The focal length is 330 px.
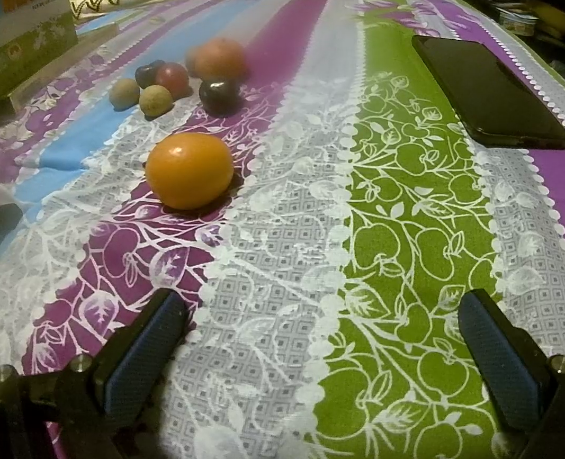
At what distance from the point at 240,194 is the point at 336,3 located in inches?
14.30

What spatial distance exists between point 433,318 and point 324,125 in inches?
4.46

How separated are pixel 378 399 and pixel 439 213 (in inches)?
3.05

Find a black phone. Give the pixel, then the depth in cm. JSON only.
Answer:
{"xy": [489, 88], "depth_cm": 17.2}

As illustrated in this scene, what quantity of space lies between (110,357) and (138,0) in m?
0.845

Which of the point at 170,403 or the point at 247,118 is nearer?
the point at 170,403

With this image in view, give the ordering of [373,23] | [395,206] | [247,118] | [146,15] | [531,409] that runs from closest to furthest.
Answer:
[531,409], [395,206], [247,118], [373,23], [146,15]

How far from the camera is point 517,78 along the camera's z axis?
18.0cm

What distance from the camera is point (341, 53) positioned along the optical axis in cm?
23.4

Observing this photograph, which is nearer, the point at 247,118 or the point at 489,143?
the point at 489,143

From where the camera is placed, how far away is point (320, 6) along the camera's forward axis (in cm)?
35.4

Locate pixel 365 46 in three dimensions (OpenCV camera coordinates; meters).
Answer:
(0.069, -0.157, 0.241)

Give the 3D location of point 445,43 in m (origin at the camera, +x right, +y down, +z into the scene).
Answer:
(0.140, -0.163, 0.225)

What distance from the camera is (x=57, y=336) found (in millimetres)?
98

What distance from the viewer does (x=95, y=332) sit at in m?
0.102

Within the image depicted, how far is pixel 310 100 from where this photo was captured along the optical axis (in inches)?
7.38

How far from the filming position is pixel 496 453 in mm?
62

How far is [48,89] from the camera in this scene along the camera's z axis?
0.261 meters
